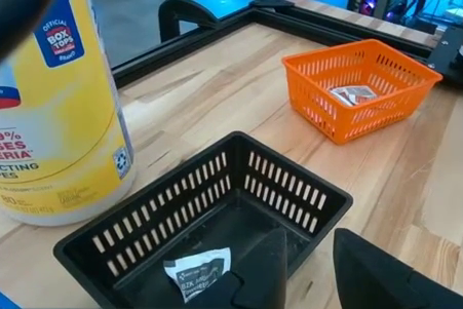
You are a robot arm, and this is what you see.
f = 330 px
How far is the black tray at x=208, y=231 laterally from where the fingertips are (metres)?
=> 0.070 metres to the left to line up with the black tray at x=208, y=231.
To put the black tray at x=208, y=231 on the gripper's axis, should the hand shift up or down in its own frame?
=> In the gripper's own frame, the vertical direction toward the black tray at x=208, y=231 is down.
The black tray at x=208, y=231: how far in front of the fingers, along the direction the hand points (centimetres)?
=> The black tray at x=208, y=231: 14.5 centimetres.
